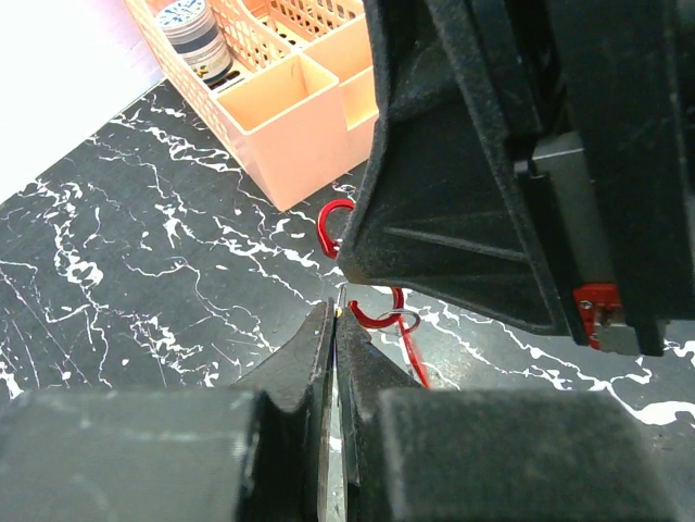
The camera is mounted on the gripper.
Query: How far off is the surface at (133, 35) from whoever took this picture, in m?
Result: 0.516 m
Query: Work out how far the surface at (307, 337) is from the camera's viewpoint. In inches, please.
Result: 4.4 in
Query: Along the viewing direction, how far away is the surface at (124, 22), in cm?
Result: 50.1 cm
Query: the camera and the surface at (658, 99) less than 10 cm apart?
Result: yes
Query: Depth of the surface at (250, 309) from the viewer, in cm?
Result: 32.8 cm
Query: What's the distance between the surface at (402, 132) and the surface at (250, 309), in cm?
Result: 26.0 cm
